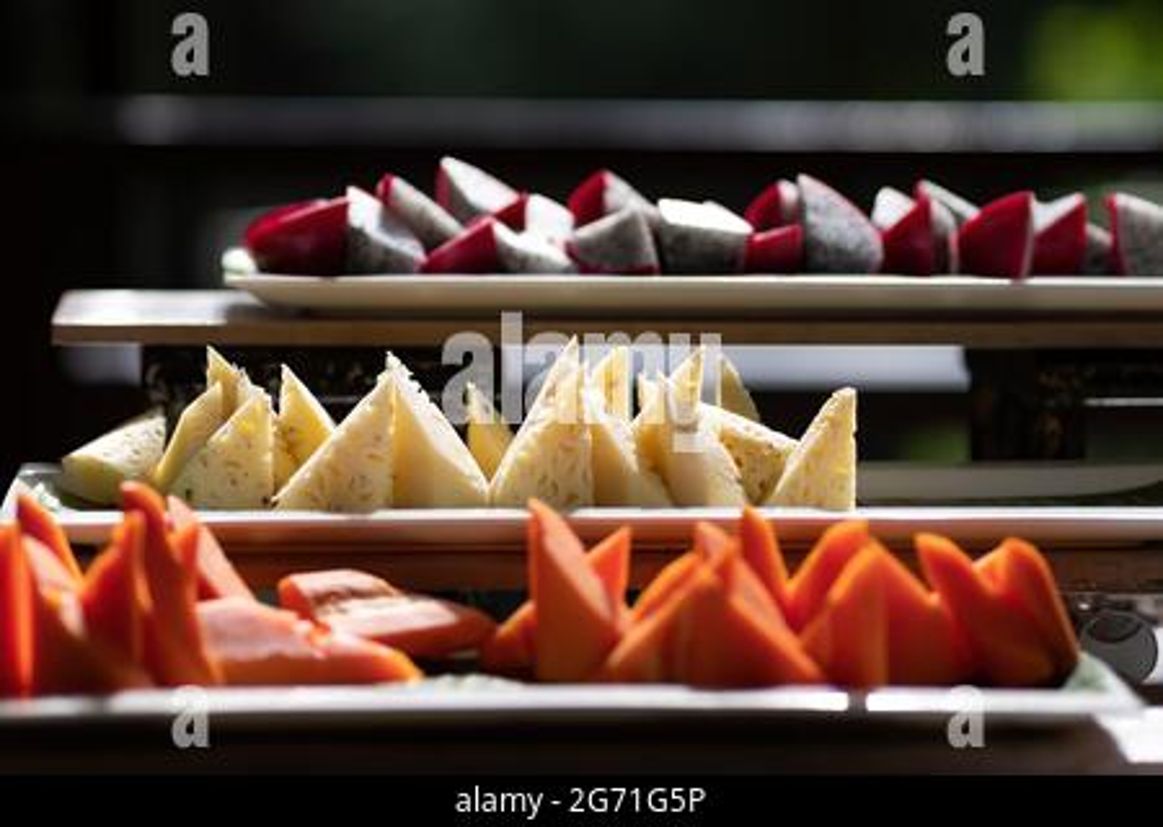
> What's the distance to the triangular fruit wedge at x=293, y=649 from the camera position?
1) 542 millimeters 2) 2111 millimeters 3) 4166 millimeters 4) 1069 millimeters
4
